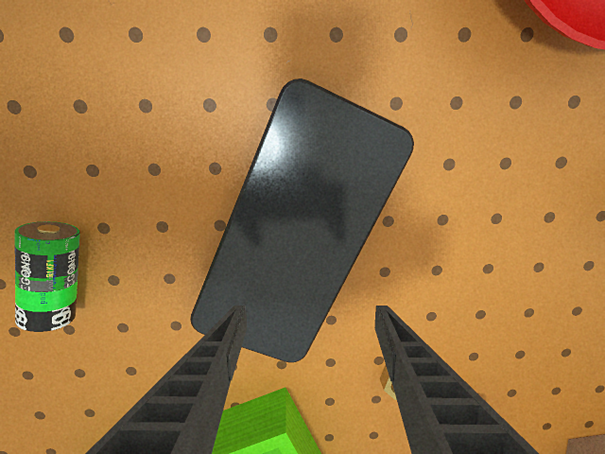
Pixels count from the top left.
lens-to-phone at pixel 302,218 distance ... 183 mm
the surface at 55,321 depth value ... 178 mm
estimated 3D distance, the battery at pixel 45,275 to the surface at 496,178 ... 233 mm
